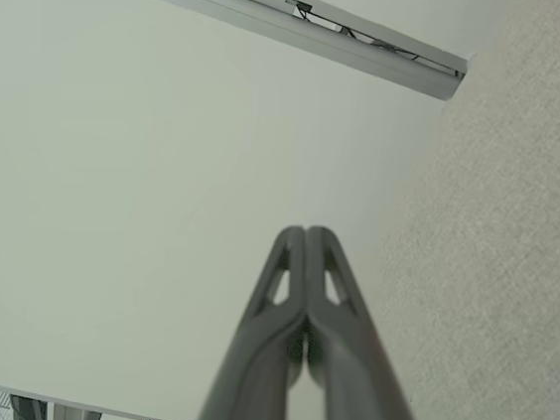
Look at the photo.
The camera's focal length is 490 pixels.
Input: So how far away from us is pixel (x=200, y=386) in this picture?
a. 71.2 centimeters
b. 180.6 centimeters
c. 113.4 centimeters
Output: c. 113.4 centimeters
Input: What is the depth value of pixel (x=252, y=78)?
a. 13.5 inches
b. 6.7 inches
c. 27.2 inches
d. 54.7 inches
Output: c. 27.2 inches
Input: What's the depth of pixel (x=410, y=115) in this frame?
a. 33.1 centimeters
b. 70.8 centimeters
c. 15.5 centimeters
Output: b. 70.8 centimeters
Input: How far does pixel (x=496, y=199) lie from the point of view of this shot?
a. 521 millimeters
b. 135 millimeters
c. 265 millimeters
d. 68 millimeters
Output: c. 265 millimeters
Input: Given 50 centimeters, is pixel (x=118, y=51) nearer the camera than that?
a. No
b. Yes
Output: a. No
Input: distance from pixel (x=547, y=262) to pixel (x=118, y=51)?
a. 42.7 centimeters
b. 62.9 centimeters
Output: b. 62.9 centimeters
